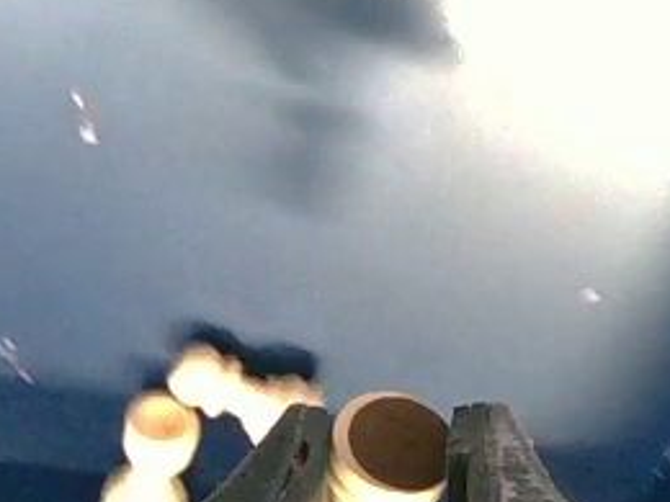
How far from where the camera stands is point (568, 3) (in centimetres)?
16.4

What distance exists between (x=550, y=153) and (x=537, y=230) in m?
0.017

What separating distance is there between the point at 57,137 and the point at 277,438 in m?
0.080

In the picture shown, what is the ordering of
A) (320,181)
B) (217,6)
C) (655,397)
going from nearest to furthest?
(217,6), (320,181), (655,397)

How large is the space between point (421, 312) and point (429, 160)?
0.119ft

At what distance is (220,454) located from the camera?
0.236 m

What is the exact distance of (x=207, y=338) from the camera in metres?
0.214

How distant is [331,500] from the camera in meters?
0.105

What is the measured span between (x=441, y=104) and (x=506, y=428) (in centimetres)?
6.5

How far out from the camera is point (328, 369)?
0.724 feet

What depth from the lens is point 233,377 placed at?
0.211 metres

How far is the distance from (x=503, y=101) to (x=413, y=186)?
22 millimetres

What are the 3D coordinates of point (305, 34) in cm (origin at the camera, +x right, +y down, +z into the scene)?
(-0.4, -3.3, 16.9)

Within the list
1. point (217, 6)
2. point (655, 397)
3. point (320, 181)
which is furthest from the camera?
point (655, 397)

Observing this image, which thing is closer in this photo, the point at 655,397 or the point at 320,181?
the point at 320,181

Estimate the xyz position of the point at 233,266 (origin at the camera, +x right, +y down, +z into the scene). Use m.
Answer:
(-0.017, 0.003, 0.202)

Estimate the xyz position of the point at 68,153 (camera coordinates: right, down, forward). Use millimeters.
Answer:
(-42, -16, 185)

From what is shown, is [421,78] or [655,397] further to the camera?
[655,397]

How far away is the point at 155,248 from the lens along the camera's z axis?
0.199m

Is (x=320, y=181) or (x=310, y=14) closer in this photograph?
(x=310, y=14)

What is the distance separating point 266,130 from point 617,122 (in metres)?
0.057

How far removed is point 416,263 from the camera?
0.201 m

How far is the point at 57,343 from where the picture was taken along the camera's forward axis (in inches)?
8.46
